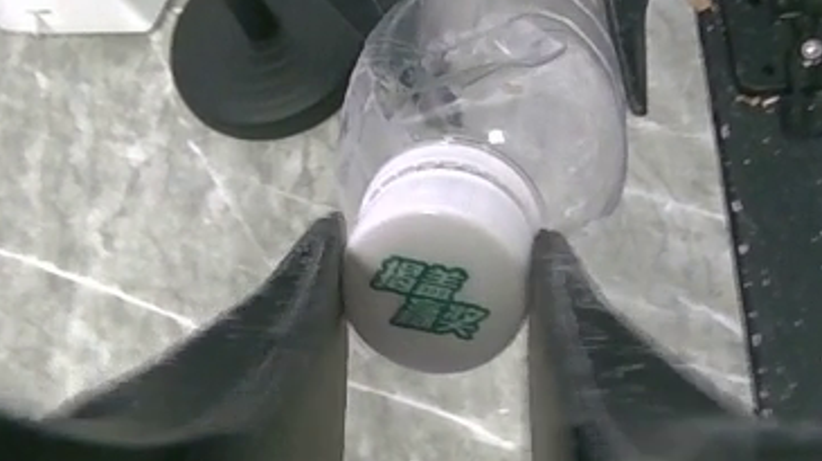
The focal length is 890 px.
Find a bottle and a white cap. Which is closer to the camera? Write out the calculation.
Bottle: at (460, 100), depth ≈ 16.9 cm
White cap: at (440, 239), depth ≈ 12.8 cm
Depths: 12.8 < 16.9
Closer to the camera: white cap
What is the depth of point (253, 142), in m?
0.45
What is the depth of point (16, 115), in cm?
47.3
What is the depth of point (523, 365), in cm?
39.0
